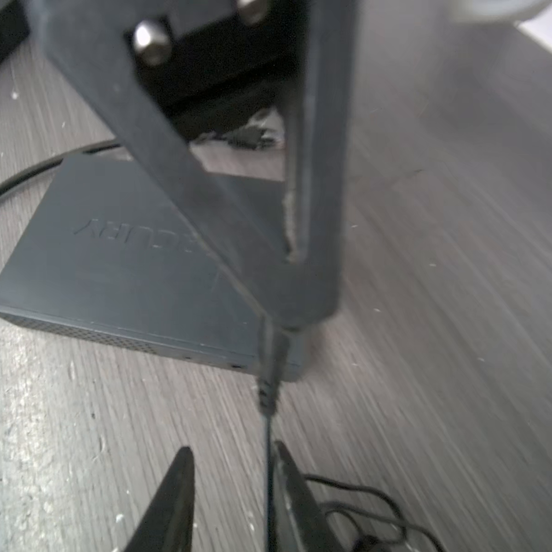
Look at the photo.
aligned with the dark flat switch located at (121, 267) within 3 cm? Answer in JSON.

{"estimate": false}

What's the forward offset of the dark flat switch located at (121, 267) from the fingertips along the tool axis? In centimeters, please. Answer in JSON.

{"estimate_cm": 8.8}

